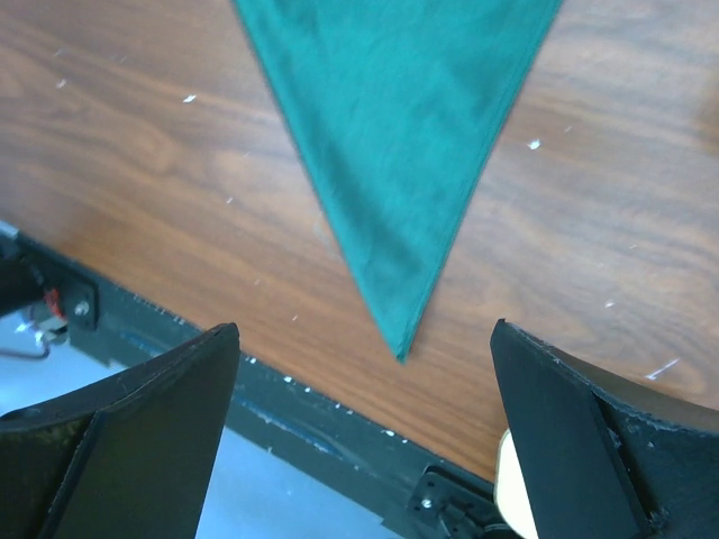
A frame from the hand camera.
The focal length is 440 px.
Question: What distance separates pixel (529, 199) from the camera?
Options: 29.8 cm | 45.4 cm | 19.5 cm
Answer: 29.8 cm

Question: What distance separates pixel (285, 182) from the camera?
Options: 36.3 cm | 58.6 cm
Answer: 36.3 cm

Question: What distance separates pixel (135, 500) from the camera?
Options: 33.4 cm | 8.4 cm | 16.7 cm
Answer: 8.4 cm

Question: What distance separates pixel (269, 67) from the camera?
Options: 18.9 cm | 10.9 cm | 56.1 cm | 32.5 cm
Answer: 32.5 cm

